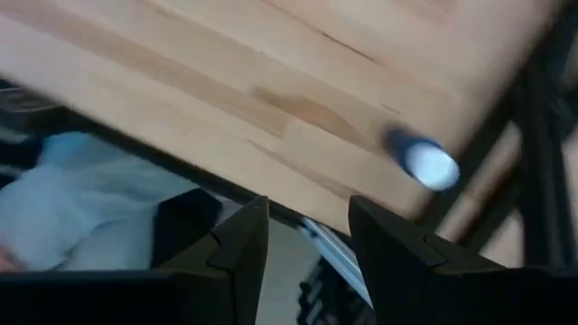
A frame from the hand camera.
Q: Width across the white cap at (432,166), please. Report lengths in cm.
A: 4.0
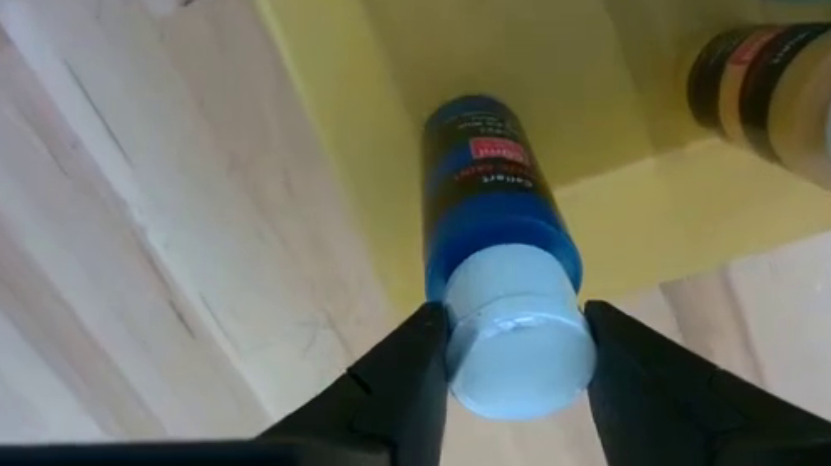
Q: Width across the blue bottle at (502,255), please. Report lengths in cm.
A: 3.2
